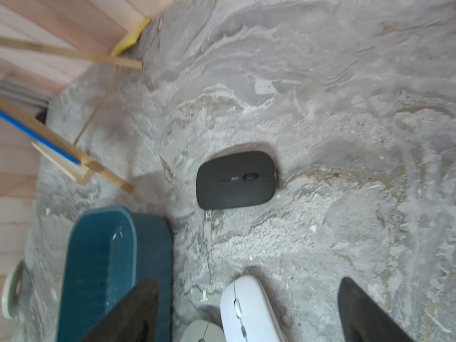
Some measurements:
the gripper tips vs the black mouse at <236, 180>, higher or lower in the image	Lower.
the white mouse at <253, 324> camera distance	22.9 centimetres.
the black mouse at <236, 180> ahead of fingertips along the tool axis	17.3 centimetres.
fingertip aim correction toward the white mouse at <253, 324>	Right: 0.3 centimetres / down: 15.1 centimetres.
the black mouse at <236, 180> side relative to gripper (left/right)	Left.
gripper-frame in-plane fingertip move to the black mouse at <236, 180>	Left: 1.7 centimetres / down: 6.2 centimetres.
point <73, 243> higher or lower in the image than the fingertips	Higher.
